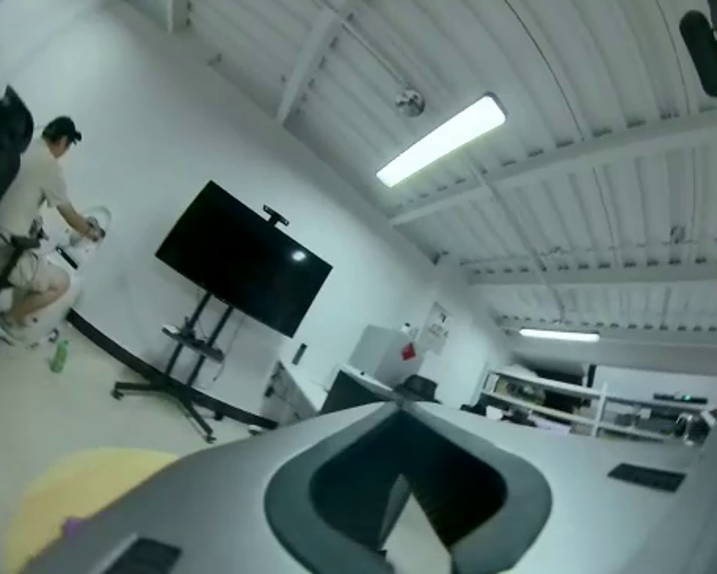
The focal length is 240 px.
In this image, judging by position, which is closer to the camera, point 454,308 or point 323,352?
point 323,352

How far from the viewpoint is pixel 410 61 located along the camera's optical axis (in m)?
2.037

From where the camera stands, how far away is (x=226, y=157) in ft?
11.106

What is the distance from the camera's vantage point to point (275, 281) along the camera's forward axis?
2.886m

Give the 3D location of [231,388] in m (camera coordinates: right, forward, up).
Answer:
(-1.872, 3.231, -1.452)

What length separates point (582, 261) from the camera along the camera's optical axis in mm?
2994

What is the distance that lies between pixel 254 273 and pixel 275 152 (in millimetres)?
2363

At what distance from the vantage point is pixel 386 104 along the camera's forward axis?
9.017 ft

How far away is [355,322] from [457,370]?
3.200 meters

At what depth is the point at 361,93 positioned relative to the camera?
2786 mm

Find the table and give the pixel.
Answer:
(69, 488)

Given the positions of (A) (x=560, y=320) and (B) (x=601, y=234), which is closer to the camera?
(B) (x=601, y=234)

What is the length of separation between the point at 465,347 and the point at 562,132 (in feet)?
17.264

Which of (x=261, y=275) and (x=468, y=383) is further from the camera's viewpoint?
(x=468, y=383)

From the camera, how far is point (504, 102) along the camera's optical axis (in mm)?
1850

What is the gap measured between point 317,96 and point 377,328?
3.961 metres

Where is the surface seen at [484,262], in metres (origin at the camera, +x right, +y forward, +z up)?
(2.850, 4.880, 0.552)

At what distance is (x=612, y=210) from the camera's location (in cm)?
194.6
